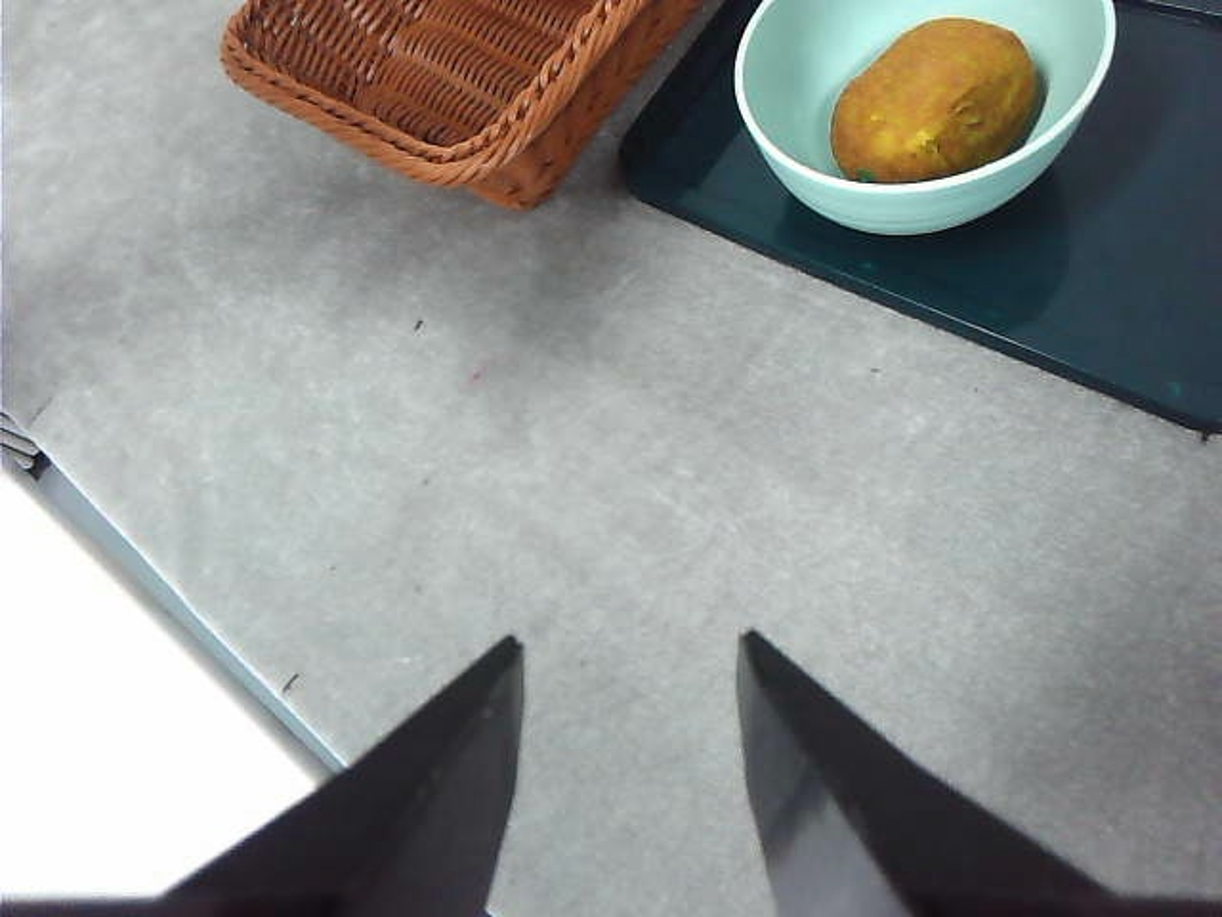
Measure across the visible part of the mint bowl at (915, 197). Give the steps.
Actual size: about 10.4 cm
Edges: (741, 117), (1083, 117)
Size in the image = 1083 - 741 = 342 px
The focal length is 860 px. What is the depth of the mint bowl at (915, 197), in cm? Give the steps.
Depth = focal length * actual size / size in the image = 860 * 10.4 / 342 = 26.2 cm
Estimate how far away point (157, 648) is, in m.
0.358
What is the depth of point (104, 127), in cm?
50.8
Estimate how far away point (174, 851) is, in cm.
31.9
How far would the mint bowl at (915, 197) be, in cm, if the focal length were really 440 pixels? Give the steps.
Depth = focal length * actual size / size in the image = 440 * 10.4 / 342 = 13.4 cm
